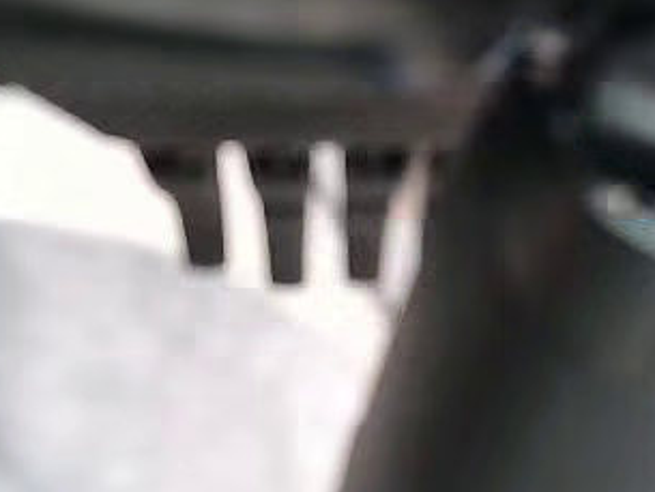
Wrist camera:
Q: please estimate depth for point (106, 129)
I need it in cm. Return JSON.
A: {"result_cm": 7.7}
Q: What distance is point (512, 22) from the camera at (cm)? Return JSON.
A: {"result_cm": 5.4}
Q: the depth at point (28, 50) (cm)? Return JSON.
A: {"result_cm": 5.9}
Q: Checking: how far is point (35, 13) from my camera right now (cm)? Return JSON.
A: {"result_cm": 5.5}
